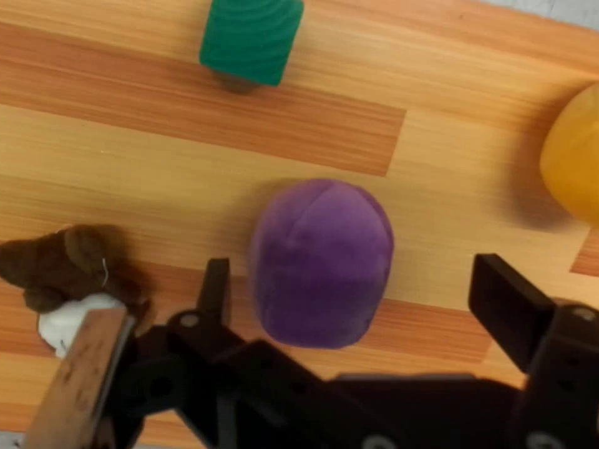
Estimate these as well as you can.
By my estimate, the purple toy at (321, 265) is 174 mm from the camera.
The green block at (251, 40) is at a depth of 156 mm.
Of the brown toy at (59, 267) and the point at (36, 401), the lower depth value goes to the brown toy at (59, 267).
The distance from the camera to the point at (409, 86) minus the distance to the point at (83, 338) comes out to 101 mm.
Comparing the point at (526, 308) and the point at (591, 100), the more distant object is the point at (591, 100).
